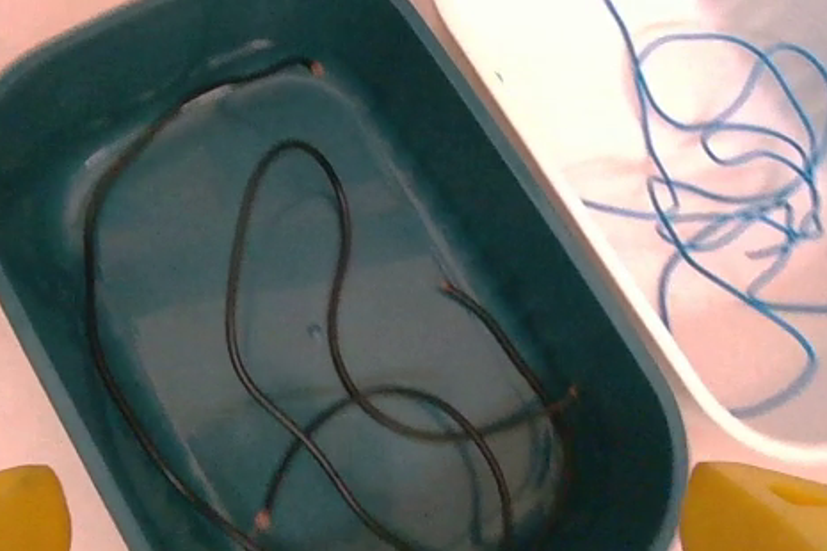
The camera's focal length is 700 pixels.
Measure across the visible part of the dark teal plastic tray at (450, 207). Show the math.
True span ≈ 16.3 cm
Edges: (87, 465), (555, 216)
Span in the image = √((555 − 87)² + (465 − 216)²) = 530 px
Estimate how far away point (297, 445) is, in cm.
26.5
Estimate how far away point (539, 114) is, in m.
0.31
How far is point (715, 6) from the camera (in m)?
0.33
